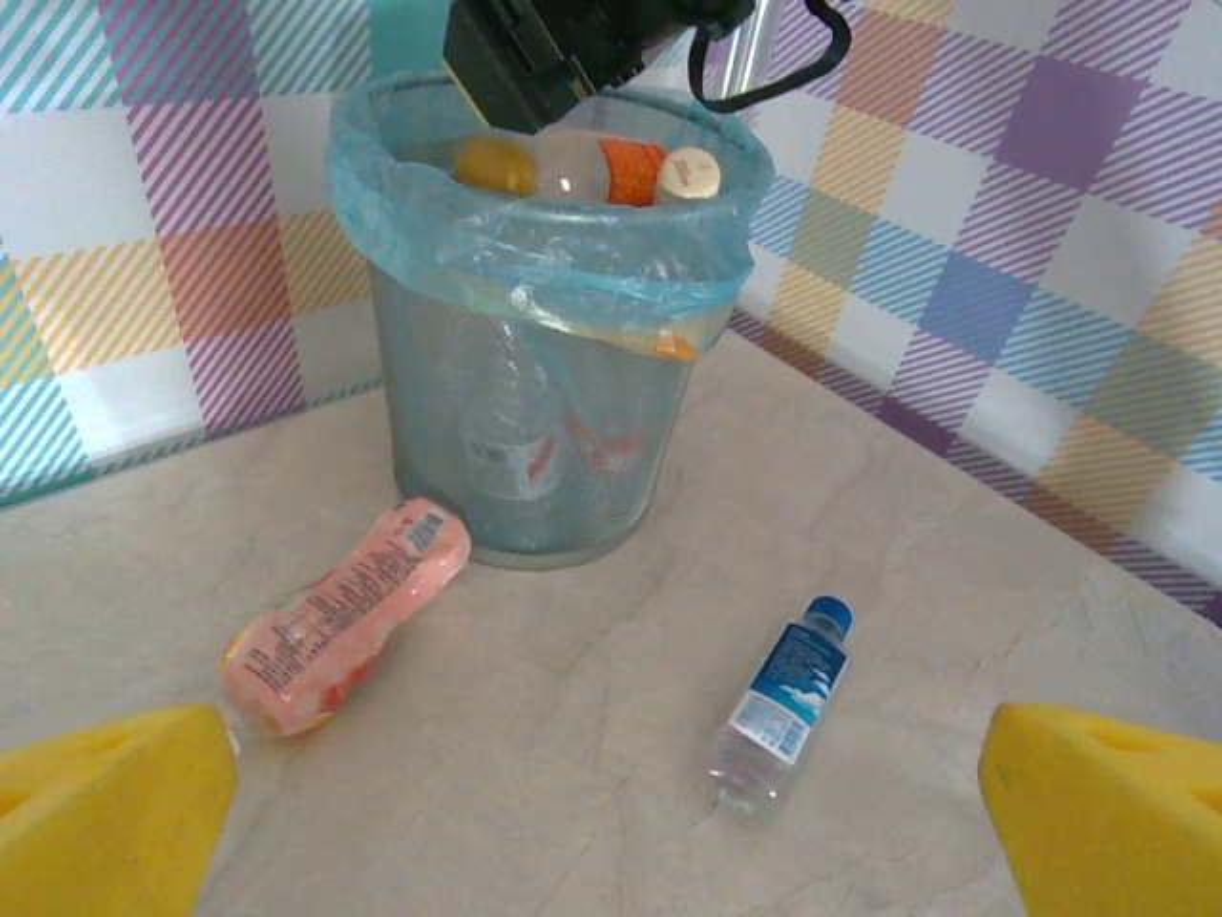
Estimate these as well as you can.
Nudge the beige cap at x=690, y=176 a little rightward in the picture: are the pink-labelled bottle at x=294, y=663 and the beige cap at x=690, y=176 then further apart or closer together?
Further apart

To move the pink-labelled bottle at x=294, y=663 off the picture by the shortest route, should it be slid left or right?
Left

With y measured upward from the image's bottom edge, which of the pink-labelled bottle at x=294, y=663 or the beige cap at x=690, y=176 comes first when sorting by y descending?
The beige cap

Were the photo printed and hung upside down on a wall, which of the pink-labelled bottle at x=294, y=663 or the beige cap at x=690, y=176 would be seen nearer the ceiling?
The pink-labelled bottle

